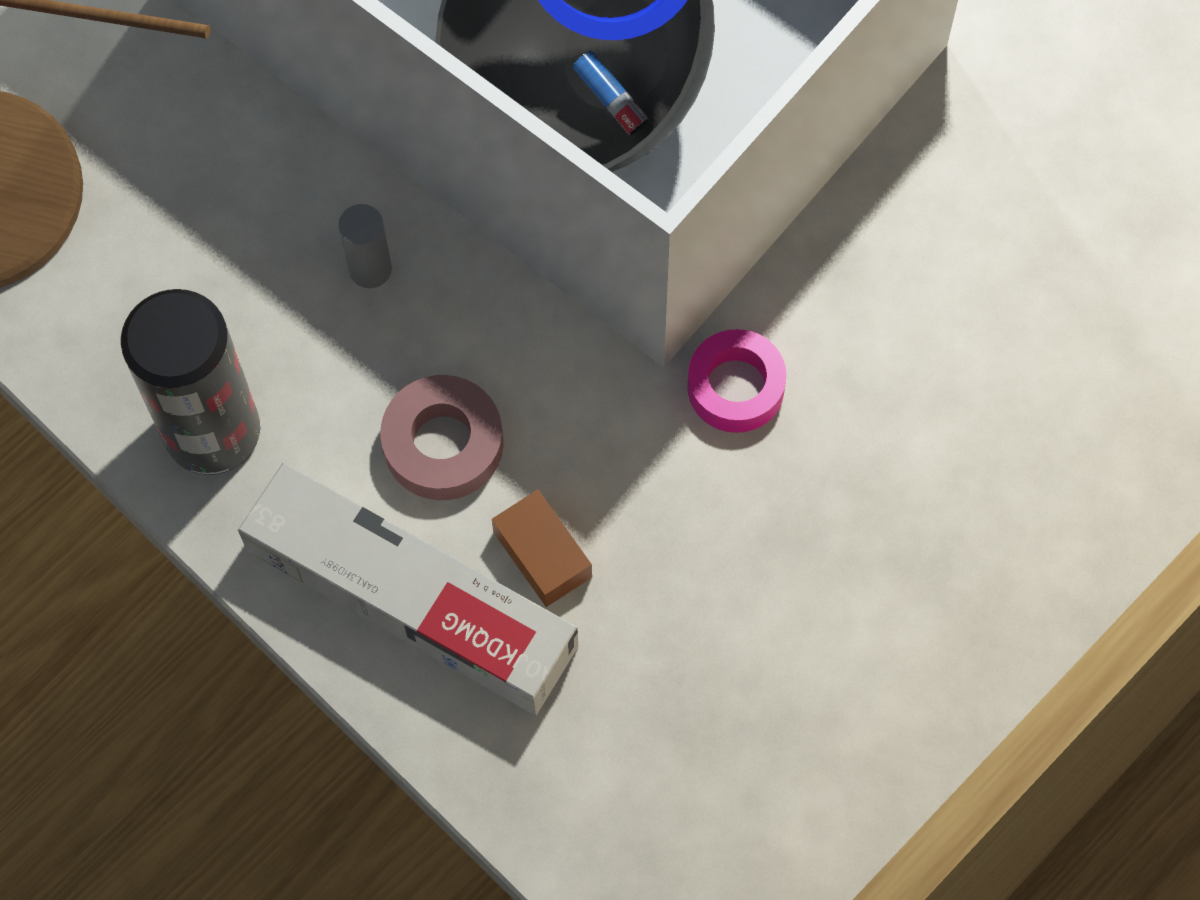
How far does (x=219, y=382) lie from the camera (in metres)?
1.279

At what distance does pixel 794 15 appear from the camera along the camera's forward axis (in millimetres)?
1475

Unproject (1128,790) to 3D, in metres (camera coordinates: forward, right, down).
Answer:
(2.069, 0.429, 0.276)

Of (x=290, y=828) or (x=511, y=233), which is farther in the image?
(x=290, y=828)

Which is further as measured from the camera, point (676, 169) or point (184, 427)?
point (676, 169)

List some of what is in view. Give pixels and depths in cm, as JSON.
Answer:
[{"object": "battery", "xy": [610, 92], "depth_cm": 140.2}]

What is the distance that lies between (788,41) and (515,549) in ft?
1.148

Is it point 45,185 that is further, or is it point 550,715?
point 45,185

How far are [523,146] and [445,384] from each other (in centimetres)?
15.6

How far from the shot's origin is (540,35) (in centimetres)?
144.8

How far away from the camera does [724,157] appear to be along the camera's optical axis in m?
1.256

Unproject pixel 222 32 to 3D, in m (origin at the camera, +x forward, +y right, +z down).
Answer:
(1.472, -0.218, -0.241)

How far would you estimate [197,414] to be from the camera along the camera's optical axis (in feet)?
4.251

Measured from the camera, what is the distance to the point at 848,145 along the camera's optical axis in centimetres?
142.7

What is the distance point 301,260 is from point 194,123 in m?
0.108

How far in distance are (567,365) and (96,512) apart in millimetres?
866

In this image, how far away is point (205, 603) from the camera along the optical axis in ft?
6.988

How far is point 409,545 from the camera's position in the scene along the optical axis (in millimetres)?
1327
